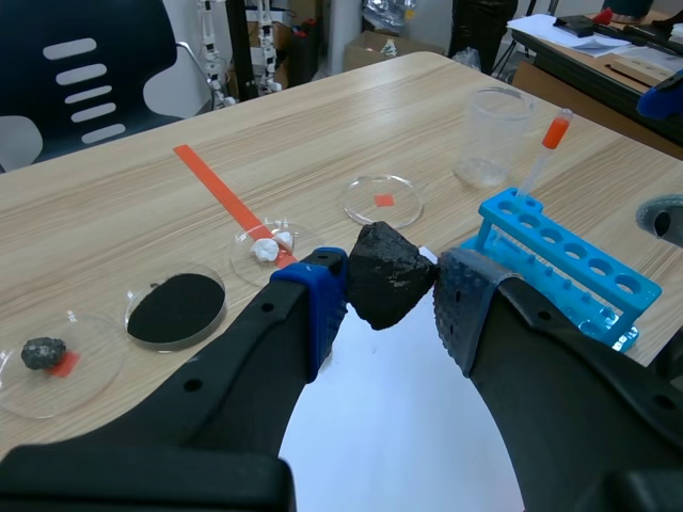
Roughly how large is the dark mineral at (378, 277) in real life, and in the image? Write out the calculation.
True size ≈ 2.9 cm
Edges: (354, 306), (409, 242)
Size in the image = √((409 − 354)² + (306 − 242)²) = 84 px
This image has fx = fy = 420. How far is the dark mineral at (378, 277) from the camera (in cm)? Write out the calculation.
Distance = focal length × true size ÷ size in the image = 420 × 2.9 ÷ 84 = 14.5 cm
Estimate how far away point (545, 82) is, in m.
1.002
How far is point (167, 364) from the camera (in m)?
0.327
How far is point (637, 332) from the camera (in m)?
0.356
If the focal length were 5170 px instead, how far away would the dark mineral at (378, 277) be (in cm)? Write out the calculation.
Distance = focal length × true size ÷ size in the image = 5170 × 2.9 ÷ 84 = 178.5 cm
